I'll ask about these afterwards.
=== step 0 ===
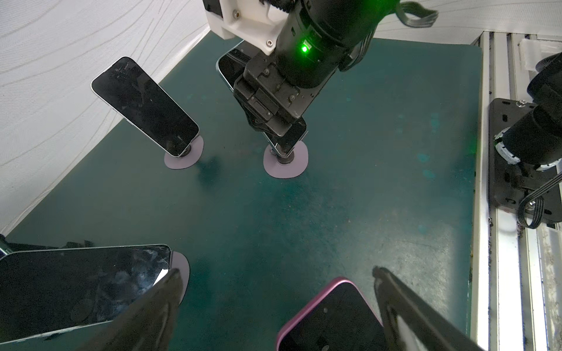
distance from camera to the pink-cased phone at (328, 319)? 0.138 m.
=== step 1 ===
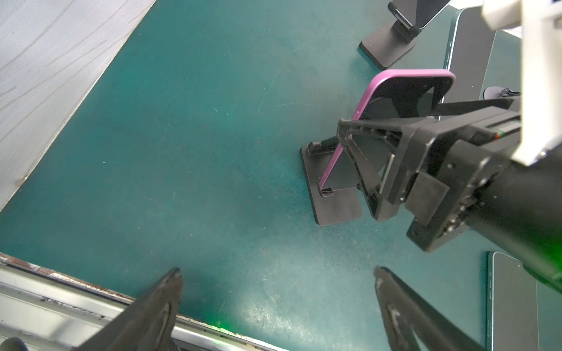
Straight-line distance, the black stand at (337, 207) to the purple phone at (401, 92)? 0.173 m.
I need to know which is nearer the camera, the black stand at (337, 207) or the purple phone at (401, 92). The purple phone.
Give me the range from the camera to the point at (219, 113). 0.300 m.
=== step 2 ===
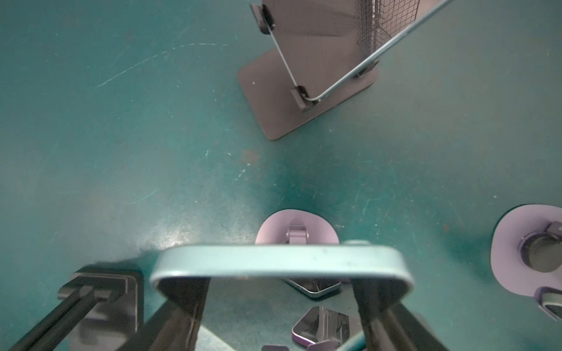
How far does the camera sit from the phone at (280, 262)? 0.046 m.
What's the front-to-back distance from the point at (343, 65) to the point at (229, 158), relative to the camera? 0.092 m.
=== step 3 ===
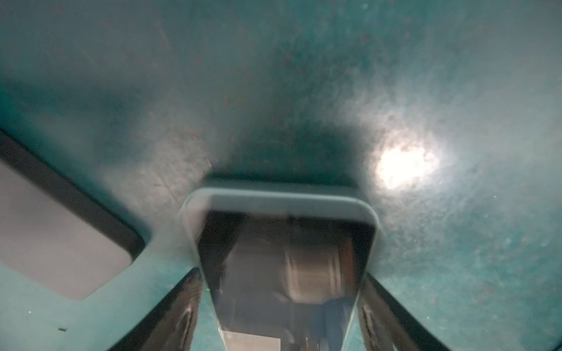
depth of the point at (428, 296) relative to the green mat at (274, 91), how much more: 0.038 m.
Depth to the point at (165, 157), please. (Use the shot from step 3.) 0.073 m.
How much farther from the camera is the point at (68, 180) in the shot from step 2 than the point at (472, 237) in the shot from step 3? 0.122 m.
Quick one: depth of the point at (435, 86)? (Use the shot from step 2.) 0.186 m.
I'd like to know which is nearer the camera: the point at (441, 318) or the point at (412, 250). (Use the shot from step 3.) The point at (412, 250).
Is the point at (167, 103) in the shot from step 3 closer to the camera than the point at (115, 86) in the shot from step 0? Yes.
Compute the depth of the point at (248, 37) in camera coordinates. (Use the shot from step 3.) 0.054 m.
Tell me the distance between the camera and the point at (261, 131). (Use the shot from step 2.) 0.193 m.
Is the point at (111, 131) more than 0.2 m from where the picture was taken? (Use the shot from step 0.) Yes.
